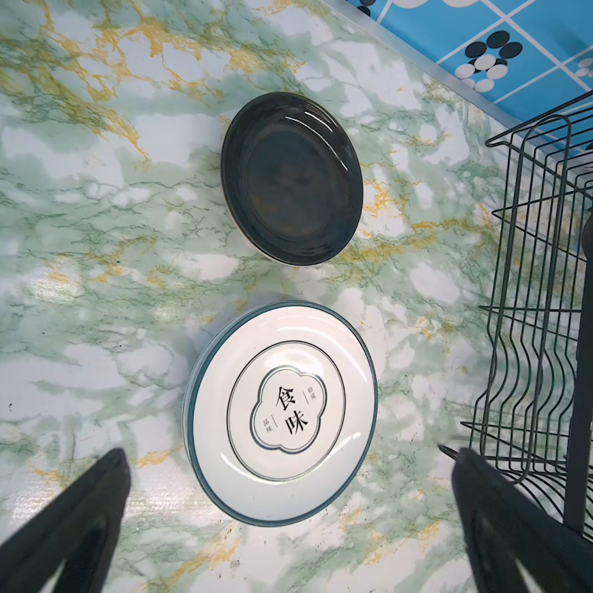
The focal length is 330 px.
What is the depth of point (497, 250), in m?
0.474
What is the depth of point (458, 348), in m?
0.438
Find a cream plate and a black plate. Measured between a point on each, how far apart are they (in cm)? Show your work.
Cream plate: at (279, 410), depth ≈ 30.2 cm
Black plate: at (292, 184), depth ≈ 32.5 cm
Offset across the image ≈ 20.0 cm
Depth offset = 32.5 - 30.2 = 2.3 cm
Distance = √(offset across the image² + depth offset²) = √(20.0² + 2.3²) = 20.1 cm
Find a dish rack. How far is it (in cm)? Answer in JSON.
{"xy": [546, 429], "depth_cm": 50.7}
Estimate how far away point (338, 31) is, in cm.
37.5
